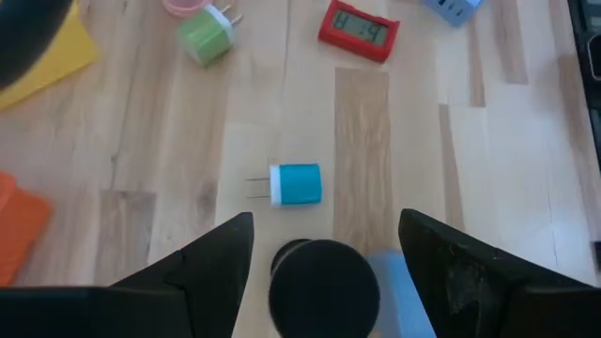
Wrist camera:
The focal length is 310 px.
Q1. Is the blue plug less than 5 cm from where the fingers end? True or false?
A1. False

